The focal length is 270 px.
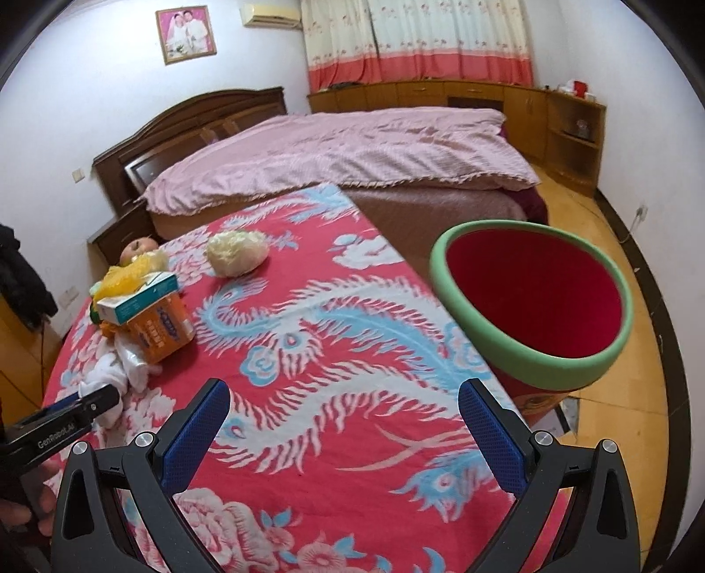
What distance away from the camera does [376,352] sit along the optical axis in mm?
184

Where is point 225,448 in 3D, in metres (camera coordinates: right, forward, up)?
(-0.079, 0.147, -0.096)

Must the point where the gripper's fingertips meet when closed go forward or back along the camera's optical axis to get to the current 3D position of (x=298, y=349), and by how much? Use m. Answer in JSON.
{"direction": "forward", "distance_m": 0.069}

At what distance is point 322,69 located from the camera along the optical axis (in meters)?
2.408

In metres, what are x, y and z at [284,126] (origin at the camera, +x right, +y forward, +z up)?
(-0.508, 1.866, 1.440)

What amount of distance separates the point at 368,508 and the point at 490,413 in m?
0.083

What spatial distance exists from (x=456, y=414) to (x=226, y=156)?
5.811 ft

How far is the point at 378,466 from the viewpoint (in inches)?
5.02

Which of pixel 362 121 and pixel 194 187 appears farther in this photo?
pixel 362 121

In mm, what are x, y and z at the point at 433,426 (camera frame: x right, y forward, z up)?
(49, 137, -71)

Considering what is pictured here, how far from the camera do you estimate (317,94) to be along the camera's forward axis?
260.0 centimetres

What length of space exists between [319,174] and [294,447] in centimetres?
77.0

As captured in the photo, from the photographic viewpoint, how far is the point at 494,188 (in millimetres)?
537

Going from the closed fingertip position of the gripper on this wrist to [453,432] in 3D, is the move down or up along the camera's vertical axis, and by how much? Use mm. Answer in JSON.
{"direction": "down", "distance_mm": 36}

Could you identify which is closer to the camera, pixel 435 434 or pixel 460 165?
pixel 435 434

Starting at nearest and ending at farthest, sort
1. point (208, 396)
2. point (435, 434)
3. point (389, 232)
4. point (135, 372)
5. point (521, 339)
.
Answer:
point (208, 396) → point (435, 434) → point (135, 372) → point (521, 339) → point (389, 232)

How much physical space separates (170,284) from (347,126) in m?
1.539

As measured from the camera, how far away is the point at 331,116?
75.02 inches

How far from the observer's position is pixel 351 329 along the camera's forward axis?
0.202 meters

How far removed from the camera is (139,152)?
130.8 centimetres

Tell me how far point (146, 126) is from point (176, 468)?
2294mm

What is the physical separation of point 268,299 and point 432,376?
6.36 inches

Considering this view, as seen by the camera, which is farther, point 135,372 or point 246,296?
point 246,296

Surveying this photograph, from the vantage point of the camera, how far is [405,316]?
0.662 feet

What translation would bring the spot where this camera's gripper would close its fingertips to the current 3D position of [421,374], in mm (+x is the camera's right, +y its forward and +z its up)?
(46, 34, -10)

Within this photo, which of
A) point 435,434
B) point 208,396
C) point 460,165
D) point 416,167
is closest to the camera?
point 208,396

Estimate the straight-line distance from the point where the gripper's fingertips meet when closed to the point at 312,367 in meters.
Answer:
0.061
